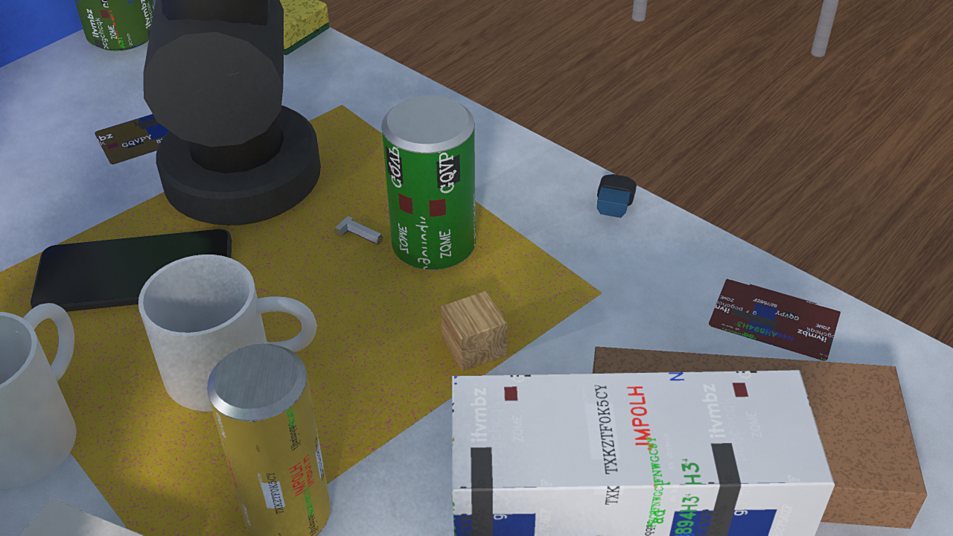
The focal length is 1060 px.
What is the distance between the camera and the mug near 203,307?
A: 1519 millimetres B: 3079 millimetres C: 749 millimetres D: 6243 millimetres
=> C
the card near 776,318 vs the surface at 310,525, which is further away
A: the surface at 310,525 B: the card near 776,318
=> B
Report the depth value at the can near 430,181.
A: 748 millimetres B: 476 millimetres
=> A
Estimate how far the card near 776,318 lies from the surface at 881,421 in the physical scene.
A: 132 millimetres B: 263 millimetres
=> A
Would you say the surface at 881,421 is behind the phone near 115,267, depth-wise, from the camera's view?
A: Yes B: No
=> B
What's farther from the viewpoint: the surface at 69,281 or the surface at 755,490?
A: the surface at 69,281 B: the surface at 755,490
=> A
